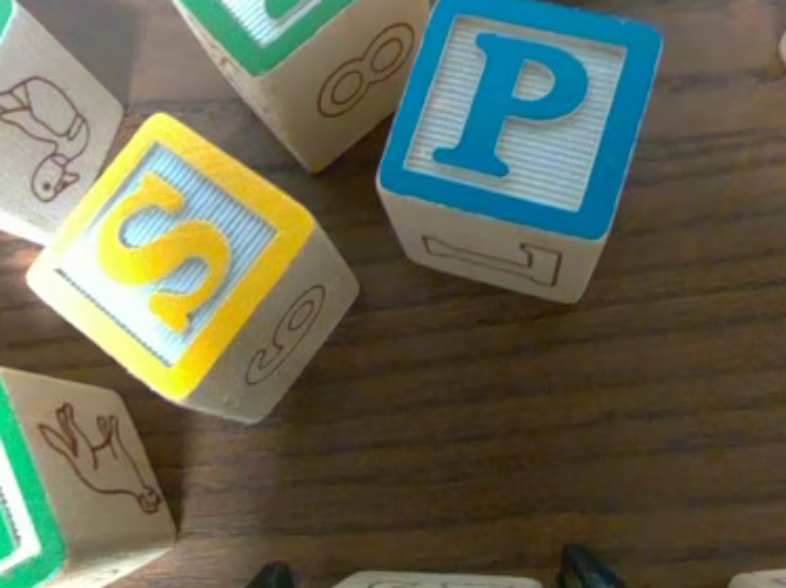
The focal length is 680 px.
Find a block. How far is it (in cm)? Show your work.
Pixel: (194, 274)
Edges: (91, 193), (309, 360)
Apparent span = √((309 − 91)² + (360 − 193)²) = 275 px
True span ≈ 3.9 cm
Distance from the camera = focal length × true span / apparent span = 680 × 3.9 / 275 = 9.6 cm
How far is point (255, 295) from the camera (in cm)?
8.6
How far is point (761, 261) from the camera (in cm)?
10.7
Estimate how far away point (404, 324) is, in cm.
11.4
